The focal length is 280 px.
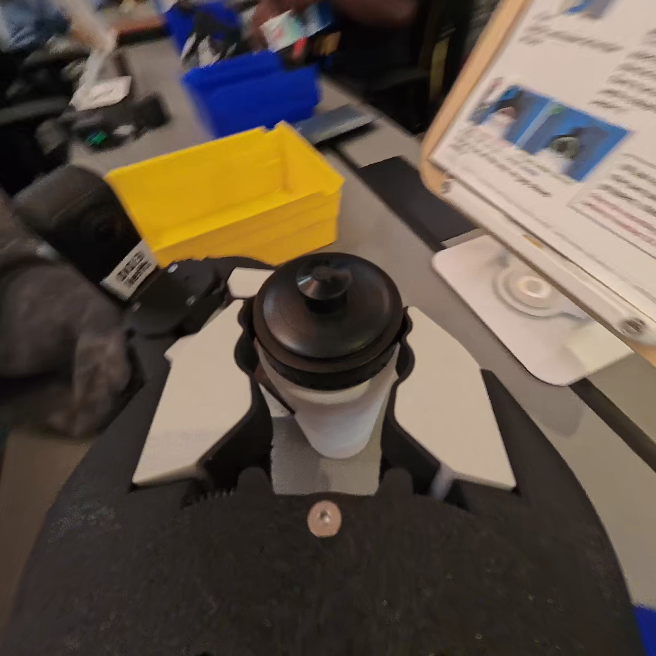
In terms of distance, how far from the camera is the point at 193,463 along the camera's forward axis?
0.061 meters

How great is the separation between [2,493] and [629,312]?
560 millimetres

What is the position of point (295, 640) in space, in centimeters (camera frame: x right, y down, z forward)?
(-0.4, 4.2, 3.7)

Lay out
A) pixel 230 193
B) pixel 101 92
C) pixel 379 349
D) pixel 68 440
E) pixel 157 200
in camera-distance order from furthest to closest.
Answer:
pixel 101 92, pixel 230 193, pixel 157 200, pixel 68 440, pixel 379 349

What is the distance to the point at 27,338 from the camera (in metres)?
0.300

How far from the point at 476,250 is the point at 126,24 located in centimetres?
187.4

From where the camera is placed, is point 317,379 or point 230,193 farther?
point 230,193

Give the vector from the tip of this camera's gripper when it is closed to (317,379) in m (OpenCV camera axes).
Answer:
(-0.004, 0.031, -0.035)

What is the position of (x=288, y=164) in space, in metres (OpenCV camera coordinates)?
(-0.069, -0.287, 0.484)

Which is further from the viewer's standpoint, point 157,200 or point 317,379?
point 157,200

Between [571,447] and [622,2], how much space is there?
1.146 ft

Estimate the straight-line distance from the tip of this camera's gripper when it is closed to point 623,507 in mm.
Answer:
319

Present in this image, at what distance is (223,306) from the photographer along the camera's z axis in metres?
0.216

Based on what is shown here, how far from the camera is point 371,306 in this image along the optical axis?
4.42 inches

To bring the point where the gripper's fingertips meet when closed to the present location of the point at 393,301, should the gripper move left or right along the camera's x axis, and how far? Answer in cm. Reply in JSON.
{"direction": "right", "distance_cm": 2.8}

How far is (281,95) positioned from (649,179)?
724 millimetres

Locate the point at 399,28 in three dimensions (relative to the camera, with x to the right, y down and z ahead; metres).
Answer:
(0.243, -1.018, 0.934)

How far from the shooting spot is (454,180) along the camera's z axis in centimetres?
28.5

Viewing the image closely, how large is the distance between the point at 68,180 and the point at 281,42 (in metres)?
1.169

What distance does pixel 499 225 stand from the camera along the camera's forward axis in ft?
0.796

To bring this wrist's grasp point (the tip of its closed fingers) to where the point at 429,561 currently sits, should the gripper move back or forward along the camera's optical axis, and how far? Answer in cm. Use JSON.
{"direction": "back", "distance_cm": 9.9}

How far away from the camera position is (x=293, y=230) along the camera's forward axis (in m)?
0.377

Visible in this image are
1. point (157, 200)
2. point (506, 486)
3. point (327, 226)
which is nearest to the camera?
point (506, 486)

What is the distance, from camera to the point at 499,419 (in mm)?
72

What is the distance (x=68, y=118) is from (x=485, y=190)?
975 millimetres

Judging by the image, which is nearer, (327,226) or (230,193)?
(327,226)

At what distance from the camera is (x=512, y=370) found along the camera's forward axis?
31.0 centimetres
